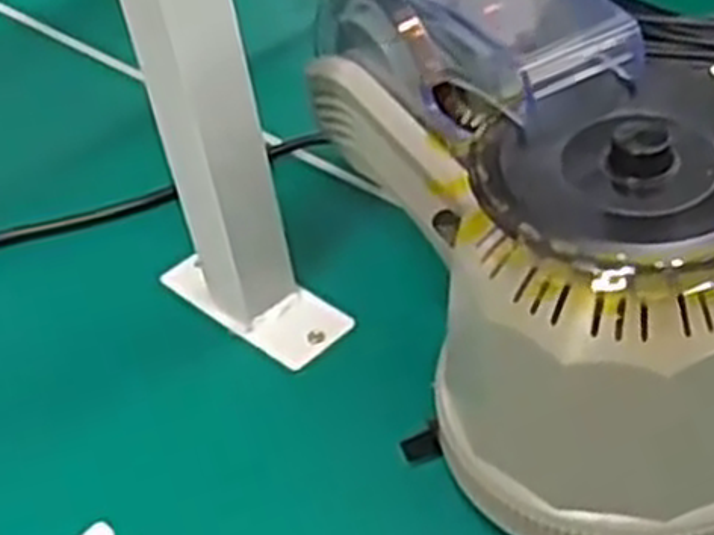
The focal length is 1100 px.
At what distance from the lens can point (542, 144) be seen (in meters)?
0.392

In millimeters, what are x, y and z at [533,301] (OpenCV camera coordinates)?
(60, 12, 372)

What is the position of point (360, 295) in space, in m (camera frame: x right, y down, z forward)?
(0.004, 0.014, 0.551)

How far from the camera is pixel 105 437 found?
530mm

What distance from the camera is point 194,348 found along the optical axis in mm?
546

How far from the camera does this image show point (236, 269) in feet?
1.705

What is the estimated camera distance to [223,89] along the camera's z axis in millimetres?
465

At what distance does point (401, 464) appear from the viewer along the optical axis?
1.544 feet

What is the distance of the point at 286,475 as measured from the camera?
1.573ft

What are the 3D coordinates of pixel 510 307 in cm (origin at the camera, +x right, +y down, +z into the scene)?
(5.3, 1.4, 37.7)

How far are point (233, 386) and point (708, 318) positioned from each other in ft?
0.800

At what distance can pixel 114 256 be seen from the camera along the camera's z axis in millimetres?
590

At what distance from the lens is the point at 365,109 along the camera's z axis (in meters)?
0.502

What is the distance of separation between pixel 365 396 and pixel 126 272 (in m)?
0.152

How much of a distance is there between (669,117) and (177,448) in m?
0.258

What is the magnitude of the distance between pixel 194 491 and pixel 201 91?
0.165 meters
